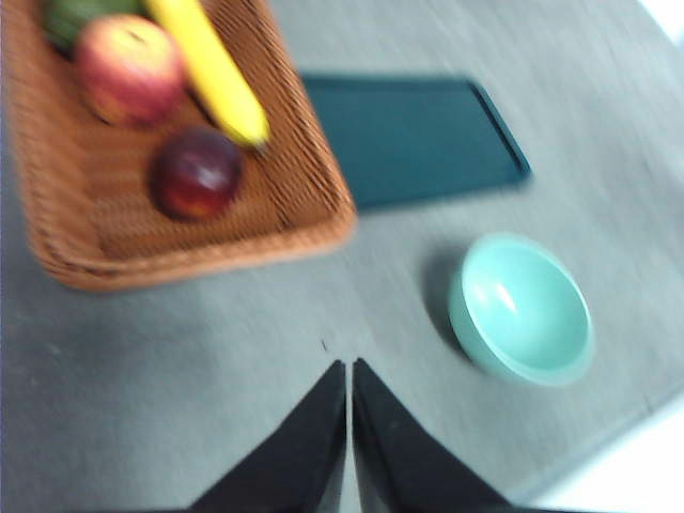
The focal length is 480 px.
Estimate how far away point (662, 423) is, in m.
0.452
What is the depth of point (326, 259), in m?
0.394
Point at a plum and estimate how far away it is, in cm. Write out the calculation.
Location: (195, 174)
Opposite edges: (196, 127), (196, 219)
Span in pixels = 219 − 127 = 92 px
Actual span ≈ 6.1 cm
Distance from the camera = focal length × actual span ÷ span in pixels = 480 × 6.1 ÷ 92 = 31.8 cm
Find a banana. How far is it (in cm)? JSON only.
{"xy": [211, 70], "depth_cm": 37.4}
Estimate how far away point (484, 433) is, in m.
0.377
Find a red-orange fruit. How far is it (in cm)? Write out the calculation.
Location: (129, 66)
Opposite edges: (83, 84), (179, 52)
Span in pixels = √((179 − 83)² + (84 − 52)²) = 101 px
Actual span ≈ 6.8 cm
Distance from the camera = focal length × actual span ÷ span in pixels = 480 × 6.8 ÷ 101 = 32.3 cm
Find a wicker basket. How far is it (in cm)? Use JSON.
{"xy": [322, 182], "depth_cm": 35.8}
